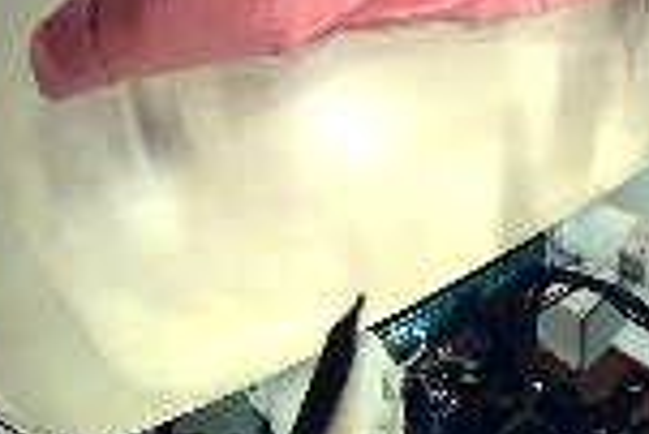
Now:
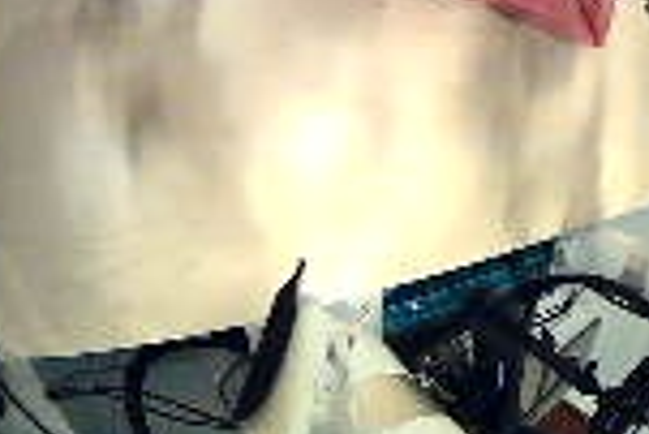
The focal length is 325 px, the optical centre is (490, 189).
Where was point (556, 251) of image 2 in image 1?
[552, 236]
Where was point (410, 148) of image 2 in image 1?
[309, 221]
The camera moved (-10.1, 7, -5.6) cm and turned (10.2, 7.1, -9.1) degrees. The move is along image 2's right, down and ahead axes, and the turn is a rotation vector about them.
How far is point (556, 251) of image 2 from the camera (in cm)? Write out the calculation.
Same point in image 1: (552, 236)
Lens distortion: small
Corrected for the turn = (552, 236) rotated by (-10.2, -7.1, 9.1) degrees = (500, 302)
Parallax in x = 500 − 556 = -56 px
Pixels from centre = 500 − 490 = 10 px
Depth = (focal length × move right − pixels from centre × move ahead) / parallax = (325 × (-10.1) − 10 × (-5.6)) / (-56) = (-3282.5 − (-56)) / (-56) = -3226.5 / (-56) = 57.6 cm
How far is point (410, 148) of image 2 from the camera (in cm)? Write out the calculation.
Same point in image 1: (309, 221)
Lens distortion: too large to triangulate
Depth ≈ 25.3 cm
